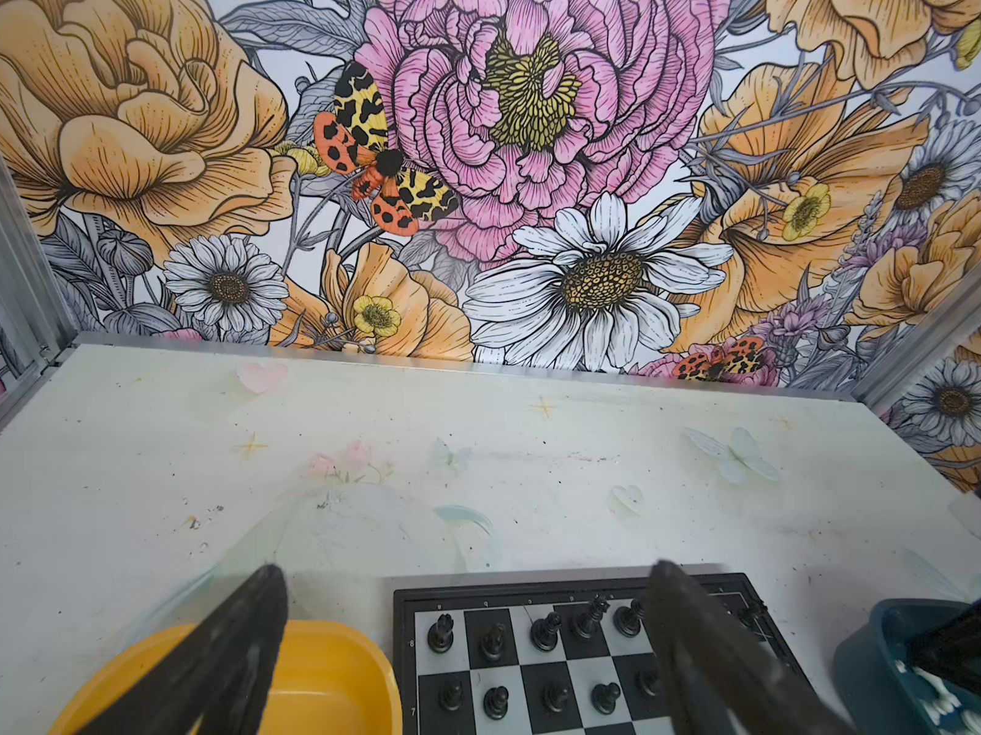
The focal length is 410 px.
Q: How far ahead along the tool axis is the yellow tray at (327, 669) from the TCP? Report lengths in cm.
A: 8.7 centimeters.
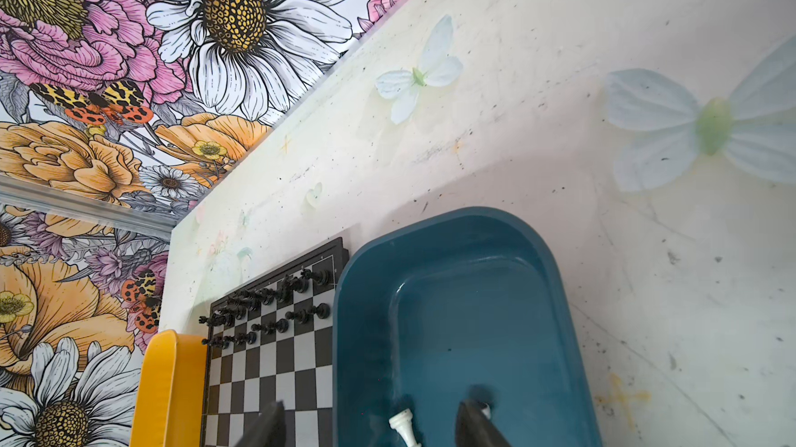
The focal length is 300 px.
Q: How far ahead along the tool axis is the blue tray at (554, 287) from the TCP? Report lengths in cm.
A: 6.3 centimeters.
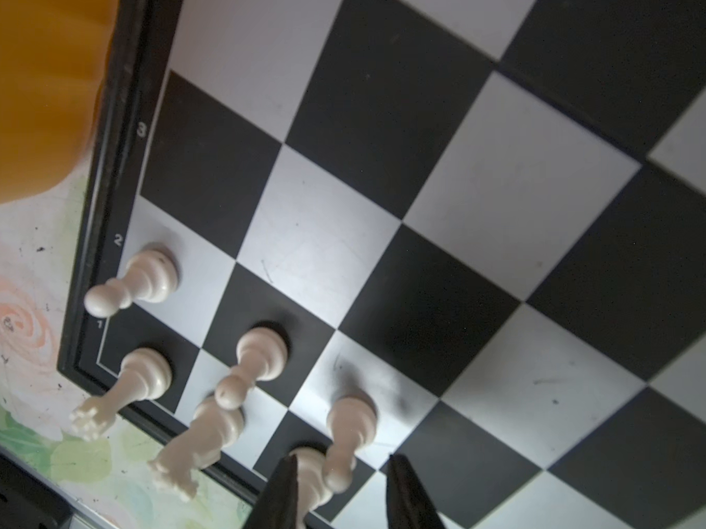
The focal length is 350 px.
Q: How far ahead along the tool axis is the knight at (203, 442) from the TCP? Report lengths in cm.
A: 1.6 centimeters.
